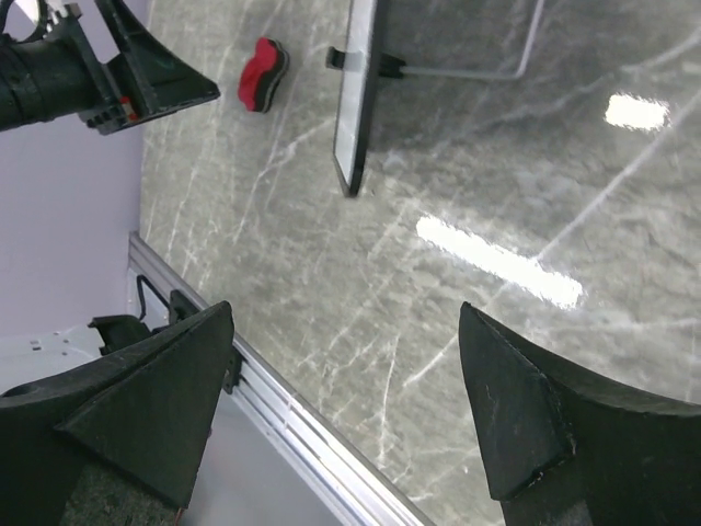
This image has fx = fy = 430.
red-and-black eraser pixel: (262,72)
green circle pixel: No green circle in this image.
